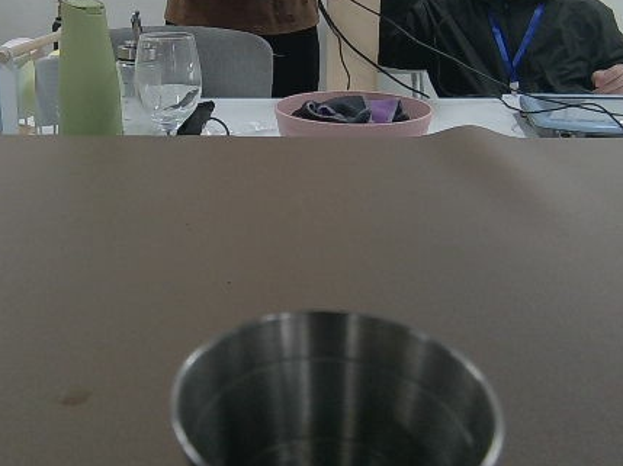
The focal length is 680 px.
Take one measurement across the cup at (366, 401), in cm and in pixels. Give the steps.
Real span ≈ 8.9 cm
Edge pixels: (172, 401), (497, 401)
Span in the image = 497 - 172 = 325 px
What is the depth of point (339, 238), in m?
0.44
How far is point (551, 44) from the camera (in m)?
1.55
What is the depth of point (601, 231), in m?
0.45
